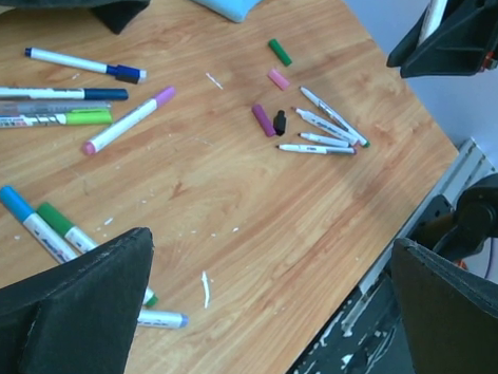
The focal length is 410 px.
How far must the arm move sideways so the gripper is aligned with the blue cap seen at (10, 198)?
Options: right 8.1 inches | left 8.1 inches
left 8.1 inches
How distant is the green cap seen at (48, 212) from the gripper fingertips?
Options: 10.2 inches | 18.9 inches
10.2 inches
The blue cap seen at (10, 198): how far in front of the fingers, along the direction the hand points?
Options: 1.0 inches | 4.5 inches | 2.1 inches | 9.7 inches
4.5 inches
